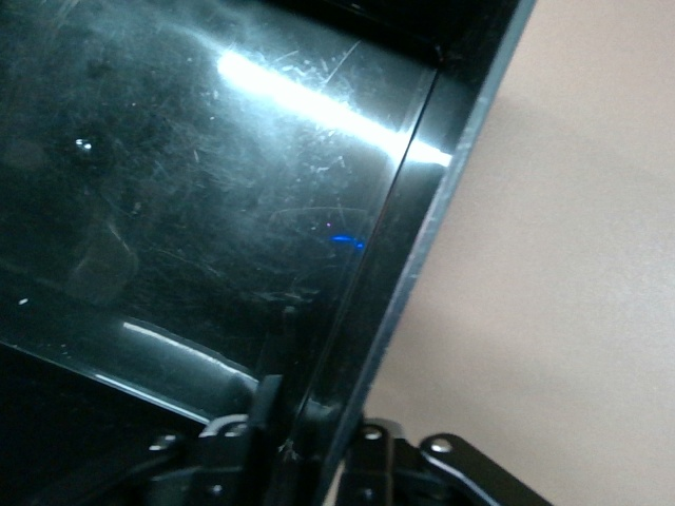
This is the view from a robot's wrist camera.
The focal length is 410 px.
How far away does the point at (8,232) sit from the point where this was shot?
The camera sees the point at (8,232) at a depth of 20 centimetres.
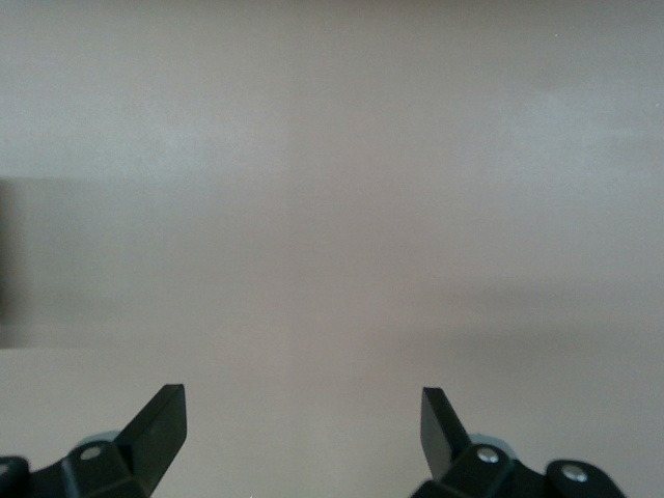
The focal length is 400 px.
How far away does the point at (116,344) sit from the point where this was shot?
The camera sees the point at (116,344) at a depth of 59 centimetres.
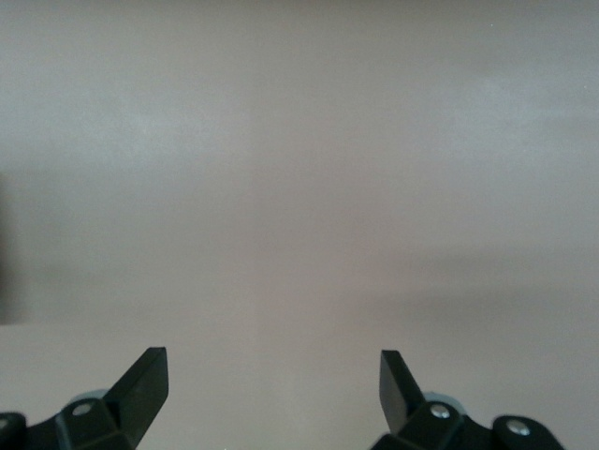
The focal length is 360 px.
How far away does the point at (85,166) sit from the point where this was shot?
The camera sees the point at (85,166) at a depth of 56 centimetres.
